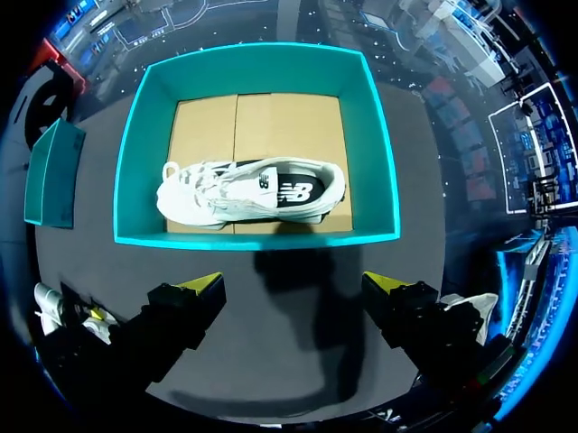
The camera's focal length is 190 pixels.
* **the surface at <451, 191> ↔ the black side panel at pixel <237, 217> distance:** 1.686 m
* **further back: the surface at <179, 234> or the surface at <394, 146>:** the surface at <394, 146>
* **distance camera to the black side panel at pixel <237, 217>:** 0.252 m
